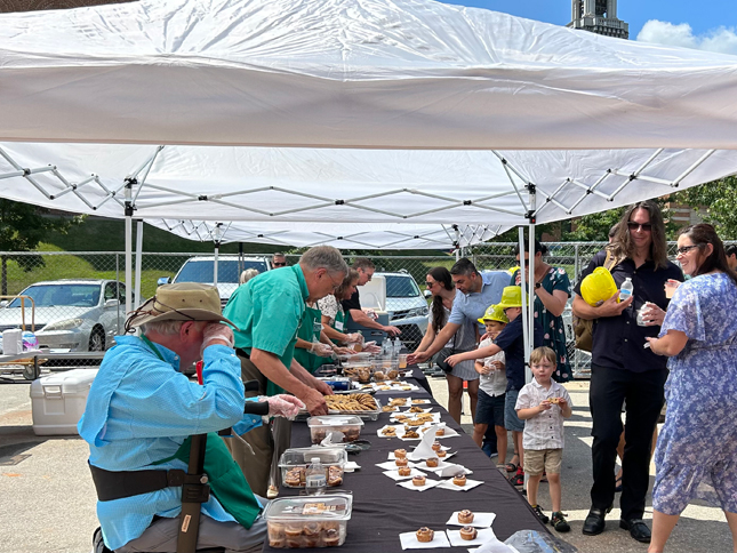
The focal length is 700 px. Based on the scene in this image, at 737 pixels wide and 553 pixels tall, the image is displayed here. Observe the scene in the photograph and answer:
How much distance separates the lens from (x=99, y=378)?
224 centimetres

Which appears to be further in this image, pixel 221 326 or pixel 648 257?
pixel 648 257

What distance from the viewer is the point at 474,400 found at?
681 centimetres

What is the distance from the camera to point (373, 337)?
8547 millimetres

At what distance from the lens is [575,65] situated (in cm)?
288

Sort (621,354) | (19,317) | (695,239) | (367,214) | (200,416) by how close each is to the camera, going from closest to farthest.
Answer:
(200,416)
(695,239)
(621,354)
(367,214)
(19,317)

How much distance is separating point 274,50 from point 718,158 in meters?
2.31

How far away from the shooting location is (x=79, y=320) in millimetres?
12303

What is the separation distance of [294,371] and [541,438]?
1655 mm

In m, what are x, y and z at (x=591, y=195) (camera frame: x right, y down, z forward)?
(1.72, -0.62, 5.27)

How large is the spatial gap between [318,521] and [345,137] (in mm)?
1393

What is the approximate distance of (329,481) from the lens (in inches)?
102

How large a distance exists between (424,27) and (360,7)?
1.47ft

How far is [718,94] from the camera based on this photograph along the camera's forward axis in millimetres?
2604

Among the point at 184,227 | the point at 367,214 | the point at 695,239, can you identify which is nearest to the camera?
the point at 695,239

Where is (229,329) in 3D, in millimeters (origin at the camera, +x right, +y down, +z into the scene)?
(-483, 185, 2467)

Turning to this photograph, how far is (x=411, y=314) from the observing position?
12.3 metres

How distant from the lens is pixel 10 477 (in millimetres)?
6155

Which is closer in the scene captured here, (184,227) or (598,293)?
(598,293)

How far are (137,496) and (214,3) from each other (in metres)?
2.30

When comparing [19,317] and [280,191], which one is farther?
[19,317]

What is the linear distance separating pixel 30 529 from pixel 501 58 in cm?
429

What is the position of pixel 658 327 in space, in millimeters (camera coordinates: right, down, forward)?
(1811, 318, 4242)
